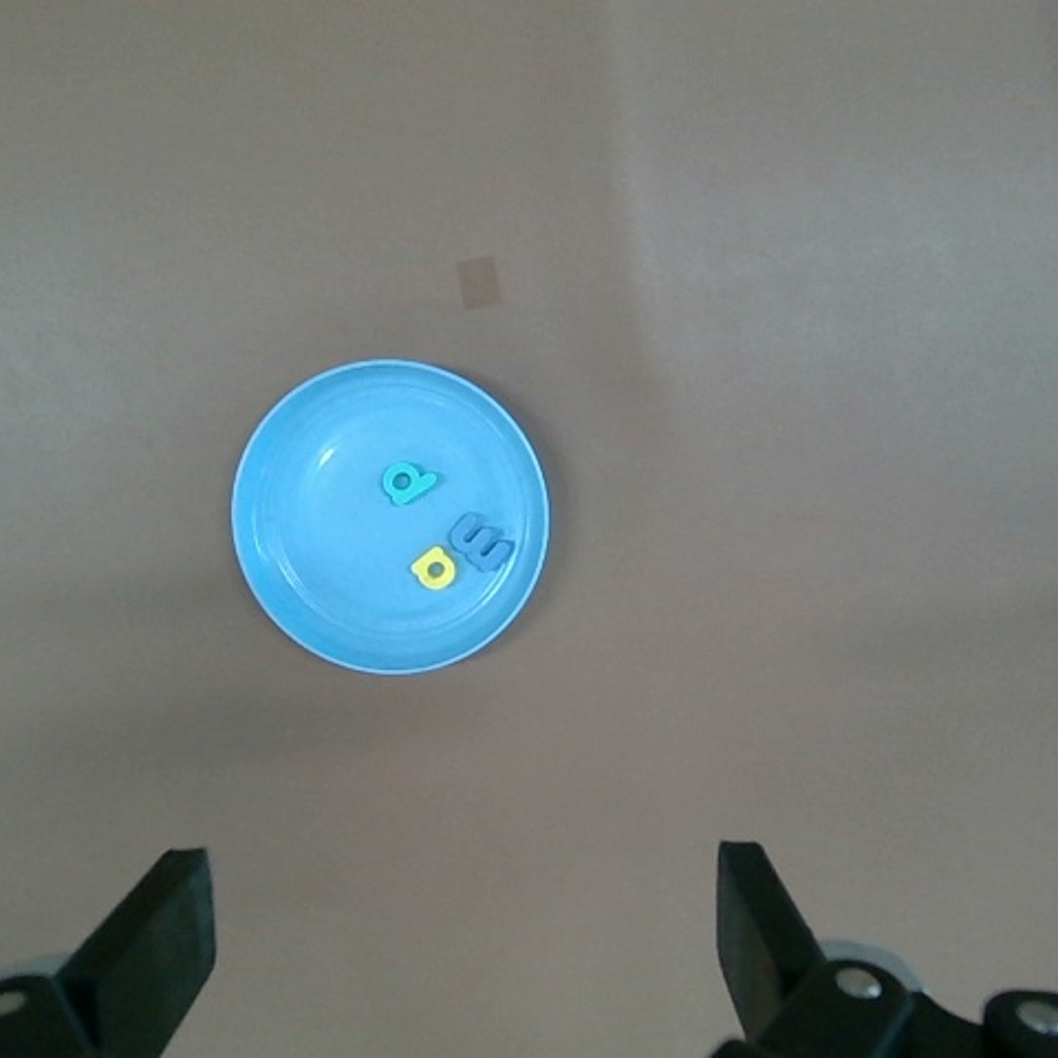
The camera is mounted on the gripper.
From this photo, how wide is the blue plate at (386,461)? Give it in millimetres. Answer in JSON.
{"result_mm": 198}
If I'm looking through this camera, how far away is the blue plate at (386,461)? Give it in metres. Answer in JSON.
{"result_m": 0.550}
